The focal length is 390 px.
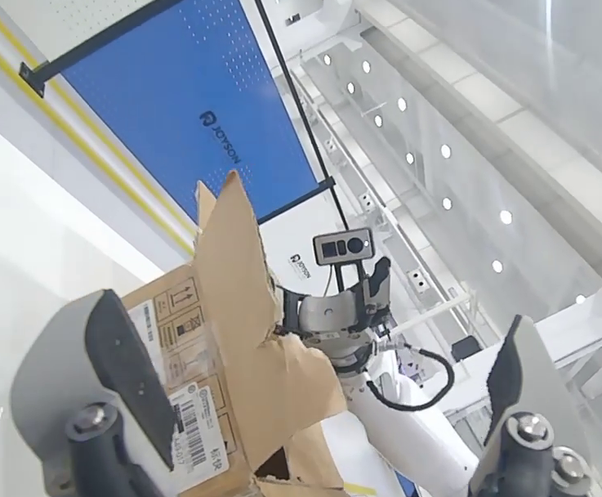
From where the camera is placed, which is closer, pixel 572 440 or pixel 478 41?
pixel 572 440

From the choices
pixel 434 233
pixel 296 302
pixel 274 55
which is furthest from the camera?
pixel 434 233

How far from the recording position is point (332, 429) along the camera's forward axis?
13.227 feet

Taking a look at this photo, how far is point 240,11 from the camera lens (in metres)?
2.062

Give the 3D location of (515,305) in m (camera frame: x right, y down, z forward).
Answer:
(3.478, 0.912, 6.090)

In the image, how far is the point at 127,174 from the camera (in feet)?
8.129

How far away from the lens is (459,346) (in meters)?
5.791

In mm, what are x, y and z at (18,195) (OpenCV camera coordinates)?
(-328, -61, 467)

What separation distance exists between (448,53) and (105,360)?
7735 mm

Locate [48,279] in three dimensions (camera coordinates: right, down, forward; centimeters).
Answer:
(-28.4, 3.4, 44.4)

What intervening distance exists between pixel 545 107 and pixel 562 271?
2.306 m

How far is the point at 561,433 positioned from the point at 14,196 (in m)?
0.550

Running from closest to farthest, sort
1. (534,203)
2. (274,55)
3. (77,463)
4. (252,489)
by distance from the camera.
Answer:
1. (77,463)
2. (252,489)
3. (274,55)
4. (534,203)

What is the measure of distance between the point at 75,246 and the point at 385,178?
25.949 feet

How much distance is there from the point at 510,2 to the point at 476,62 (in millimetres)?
974

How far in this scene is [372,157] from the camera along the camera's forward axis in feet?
27.241

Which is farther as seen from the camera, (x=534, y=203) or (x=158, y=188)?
(x=534, y=203)

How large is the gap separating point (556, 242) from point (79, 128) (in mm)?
5766

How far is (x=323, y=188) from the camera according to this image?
2909 millimetres

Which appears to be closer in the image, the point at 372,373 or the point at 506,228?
the point at 372,373

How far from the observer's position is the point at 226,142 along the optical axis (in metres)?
2.521

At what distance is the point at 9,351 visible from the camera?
0.342m

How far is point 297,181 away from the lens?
9.299ft
